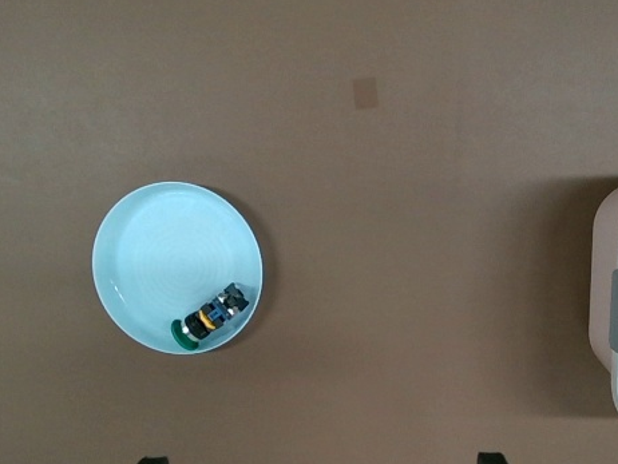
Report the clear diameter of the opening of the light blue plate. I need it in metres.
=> 0.17
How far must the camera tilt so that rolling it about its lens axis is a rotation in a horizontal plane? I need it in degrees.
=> 11
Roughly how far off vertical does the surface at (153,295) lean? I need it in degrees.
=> 88
